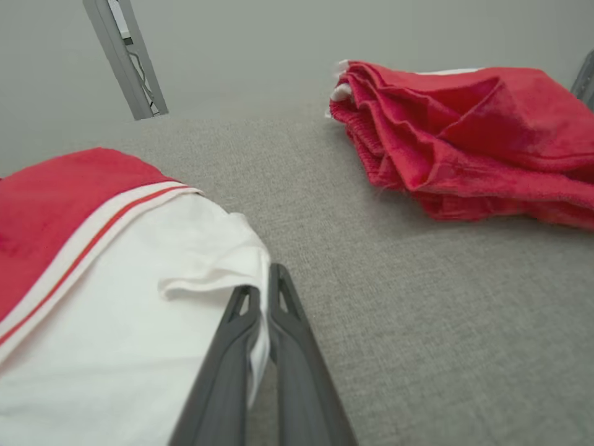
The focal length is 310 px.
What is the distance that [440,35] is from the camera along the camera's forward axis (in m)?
0.653

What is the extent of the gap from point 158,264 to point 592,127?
19.7 cm

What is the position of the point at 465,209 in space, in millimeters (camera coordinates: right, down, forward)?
(80, -6, 156)

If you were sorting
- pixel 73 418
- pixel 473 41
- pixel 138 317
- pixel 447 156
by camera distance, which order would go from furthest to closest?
pixel 473 41, pixel 447 156, pixel 138 317, pixel 73 418

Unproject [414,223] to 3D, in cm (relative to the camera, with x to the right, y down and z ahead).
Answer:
(6.0, 0.1, 16.6)

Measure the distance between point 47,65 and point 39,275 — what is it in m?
0.566

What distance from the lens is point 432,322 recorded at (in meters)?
0.127

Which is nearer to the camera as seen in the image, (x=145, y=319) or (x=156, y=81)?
(x=145, y=319)

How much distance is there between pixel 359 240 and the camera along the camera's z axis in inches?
6.24

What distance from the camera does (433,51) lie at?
0.670 meters

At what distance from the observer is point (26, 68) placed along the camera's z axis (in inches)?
18.59

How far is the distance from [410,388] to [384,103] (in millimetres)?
131

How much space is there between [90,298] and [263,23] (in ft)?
1.915

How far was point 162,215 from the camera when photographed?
140 mm

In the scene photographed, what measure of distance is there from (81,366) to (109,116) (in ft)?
1.977

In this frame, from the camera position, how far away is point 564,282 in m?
0.139

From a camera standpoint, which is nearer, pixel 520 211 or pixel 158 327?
pixel 158 327

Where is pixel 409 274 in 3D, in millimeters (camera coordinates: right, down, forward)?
(50, 24, 143)

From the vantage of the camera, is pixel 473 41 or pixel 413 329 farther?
pixel 473 41

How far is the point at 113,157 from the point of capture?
16.6 cm

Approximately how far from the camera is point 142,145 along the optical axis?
25.6cm

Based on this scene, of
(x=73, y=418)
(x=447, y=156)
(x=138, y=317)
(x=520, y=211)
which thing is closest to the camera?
(x=73, y=418)

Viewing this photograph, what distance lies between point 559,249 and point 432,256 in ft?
0.192
